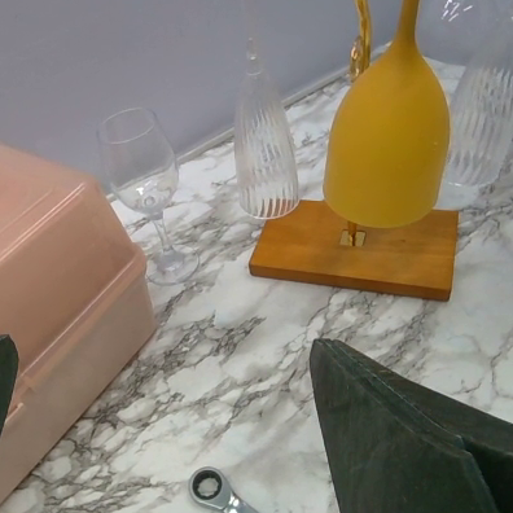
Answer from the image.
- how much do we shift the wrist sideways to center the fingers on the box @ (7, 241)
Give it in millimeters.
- left: 133 millimeters
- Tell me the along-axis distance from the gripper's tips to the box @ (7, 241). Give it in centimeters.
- 19.9 centimeters
